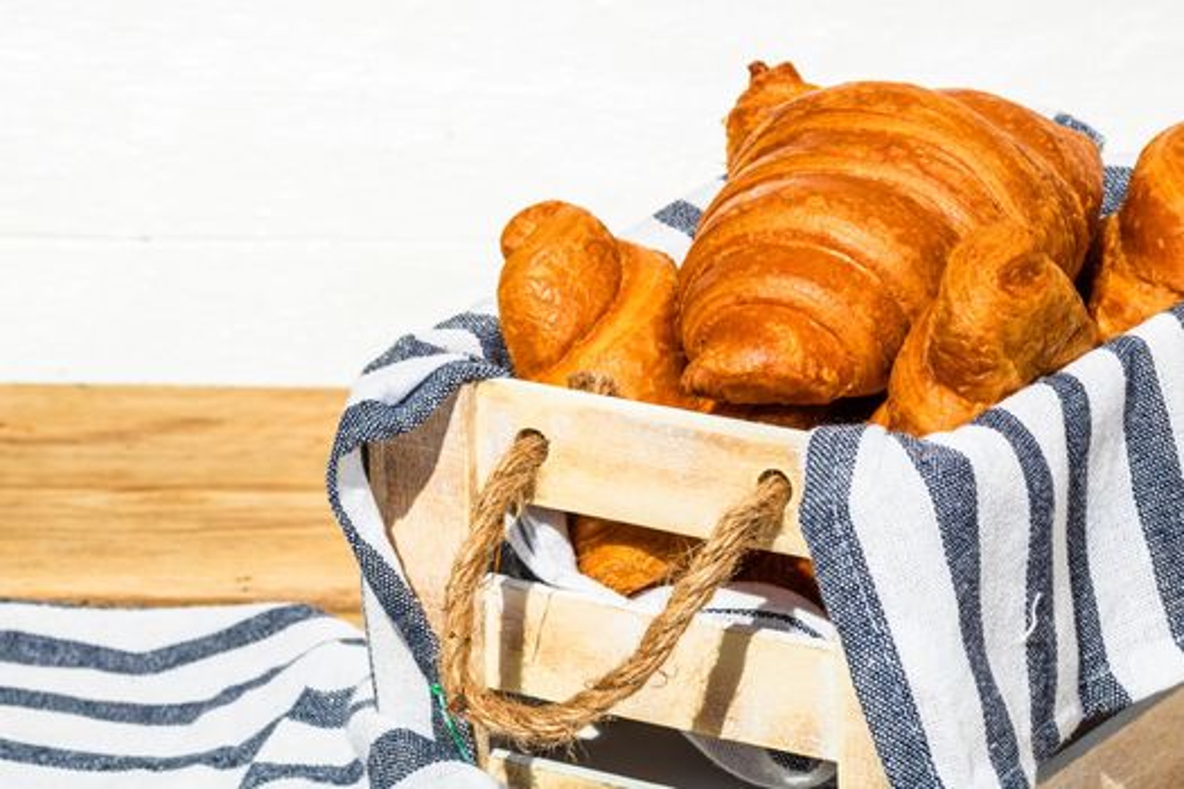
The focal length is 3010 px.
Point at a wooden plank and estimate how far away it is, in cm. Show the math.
Pixel: (684, 686)
Opposite edges: (486, 623), (833, 704)
Size in the image = √((833 - 486)² + (704 - 623)²) = 356 px
True size ≈ 10.5 cm
Distance = focal length · true size / size in the image = 3010 · 10.5 / 356 = 88.8 cm
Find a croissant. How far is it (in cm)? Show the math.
Pixel: (860, 226)
Opposite edges: (684, 334), (1049, 122)
Size in the image = √((1049 - 684)² + (334 - 122)²) = 422 px
True size ≈ 12.6 cm
Distance = focal length · true size / size in the image = 3010 · 12.6 / 422 = 89.9 cm
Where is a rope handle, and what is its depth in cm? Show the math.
Pixel: (655, 639)
Opposite edges: (443, 675), (790, 490)
Size in the image = √((790 - 443)² + (675 - 490)²) = 393 px
True size ≈ 10.9 cm
Distance = focal length · true size / size in the image = 3010 · 10.9 / 393 = 83.5 cm
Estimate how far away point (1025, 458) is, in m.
0.834
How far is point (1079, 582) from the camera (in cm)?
88.5
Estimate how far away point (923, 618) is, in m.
0.817
